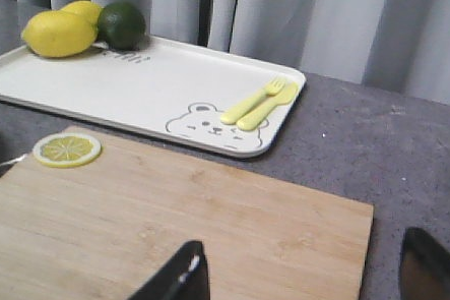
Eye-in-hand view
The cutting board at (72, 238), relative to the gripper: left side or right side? left
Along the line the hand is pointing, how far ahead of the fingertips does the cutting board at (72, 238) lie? approx. 9.4 inches
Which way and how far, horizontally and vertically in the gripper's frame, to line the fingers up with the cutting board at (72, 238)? 7.1 inches to the left, 5.5 inches down
